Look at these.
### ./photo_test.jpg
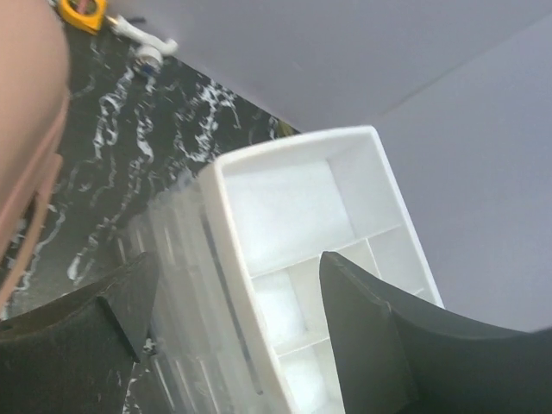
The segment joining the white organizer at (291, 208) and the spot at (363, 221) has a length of 7.9 cm.
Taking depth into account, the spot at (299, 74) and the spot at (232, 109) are 12.2 cm apart.
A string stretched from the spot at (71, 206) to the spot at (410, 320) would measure 44.5 cm.
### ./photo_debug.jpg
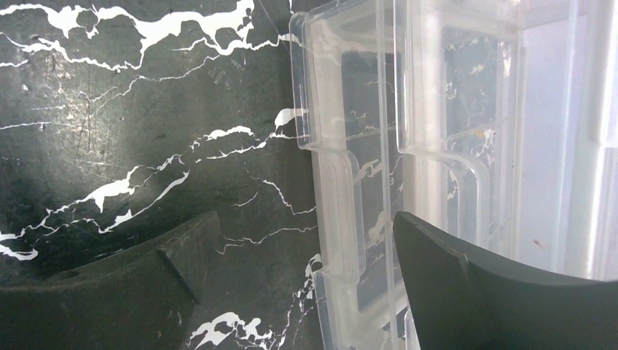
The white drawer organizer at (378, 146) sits 24.8 cm from the camera.
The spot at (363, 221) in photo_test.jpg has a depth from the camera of 38.7 cm.
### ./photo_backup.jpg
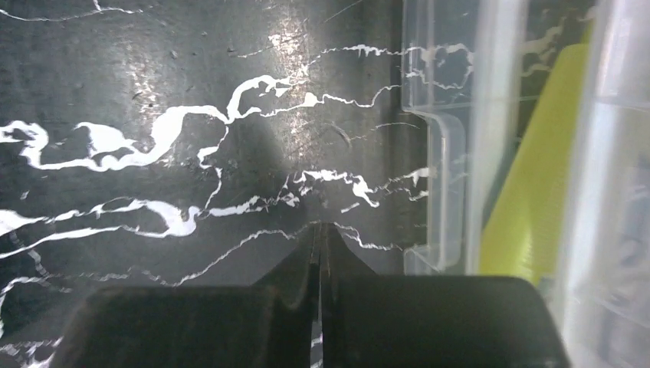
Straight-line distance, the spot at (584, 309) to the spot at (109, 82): 23.2 cm.
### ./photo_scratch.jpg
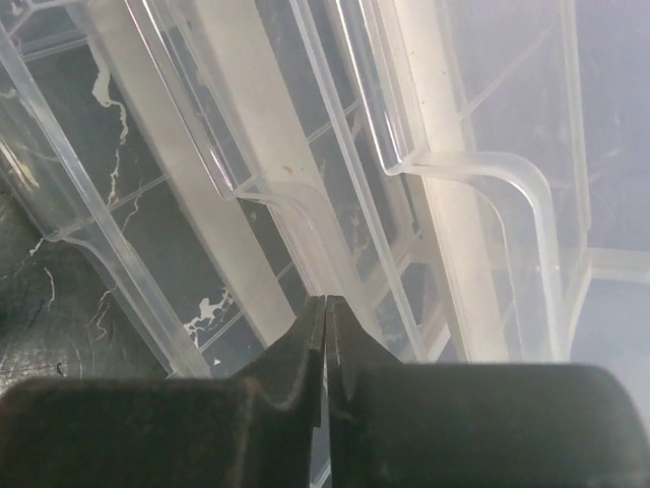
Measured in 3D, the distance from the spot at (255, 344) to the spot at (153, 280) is 7.6 cm.
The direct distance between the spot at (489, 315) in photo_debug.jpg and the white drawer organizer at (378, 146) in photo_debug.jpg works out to 18.6 cm.
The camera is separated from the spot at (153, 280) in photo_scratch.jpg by 21.0 cm.
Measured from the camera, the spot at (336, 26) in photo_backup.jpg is 16.2 cm away.
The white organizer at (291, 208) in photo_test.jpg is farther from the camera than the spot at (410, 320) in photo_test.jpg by 28.3 cm.
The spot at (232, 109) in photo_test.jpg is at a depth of 62.4 cm.
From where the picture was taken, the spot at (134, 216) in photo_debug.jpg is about 13.6 cm away.
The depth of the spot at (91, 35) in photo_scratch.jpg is 18.4 cm.
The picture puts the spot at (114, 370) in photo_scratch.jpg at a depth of 19.8 cm.
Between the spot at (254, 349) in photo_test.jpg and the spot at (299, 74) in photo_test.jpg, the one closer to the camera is the spot at (254, 349) in photo_test.jpg.
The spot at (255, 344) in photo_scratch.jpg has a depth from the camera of 25.9 cm.
